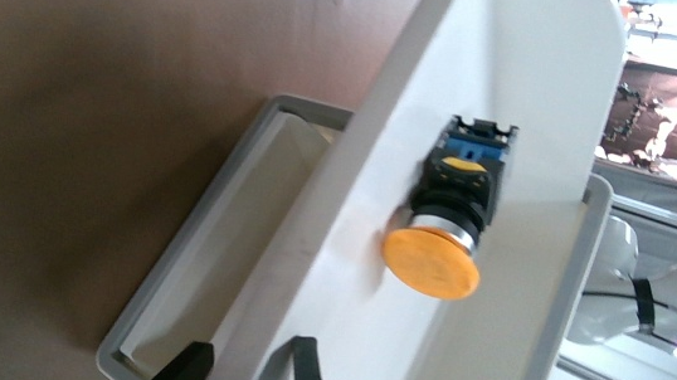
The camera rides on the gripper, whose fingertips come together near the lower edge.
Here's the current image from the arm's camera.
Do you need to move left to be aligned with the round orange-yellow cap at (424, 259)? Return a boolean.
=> false
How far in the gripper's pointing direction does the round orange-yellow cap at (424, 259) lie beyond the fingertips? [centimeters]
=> 4.8
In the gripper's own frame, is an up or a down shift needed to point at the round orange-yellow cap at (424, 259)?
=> up
